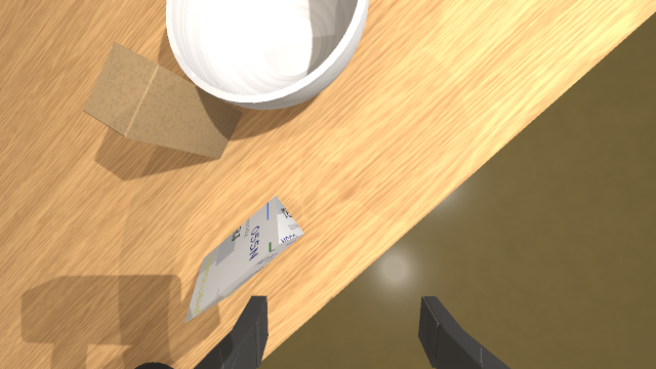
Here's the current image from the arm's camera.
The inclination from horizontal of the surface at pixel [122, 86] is 0°.
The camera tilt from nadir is 13°.
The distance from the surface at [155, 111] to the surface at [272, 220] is 0.104 m.
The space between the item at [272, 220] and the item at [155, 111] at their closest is 0.060 m.
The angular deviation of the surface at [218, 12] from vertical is 34°.
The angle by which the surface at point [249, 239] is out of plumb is 38°.
